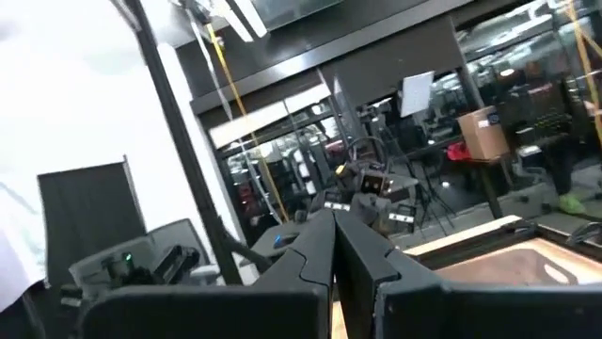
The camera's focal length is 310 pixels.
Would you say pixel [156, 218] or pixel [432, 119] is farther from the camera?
pixel [432, 119]

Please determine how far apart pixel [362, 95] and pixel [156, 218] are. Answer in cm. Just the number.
253

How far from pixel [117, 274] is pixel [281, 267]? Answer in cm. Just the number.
83

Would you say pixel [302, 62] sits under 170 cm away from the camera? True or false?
false

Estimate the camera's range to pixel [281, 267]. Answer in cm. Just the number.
6

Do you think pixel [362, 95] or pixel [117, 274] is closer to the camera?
pixel [117, 274]

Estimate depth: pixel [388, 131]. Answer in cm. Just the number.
354

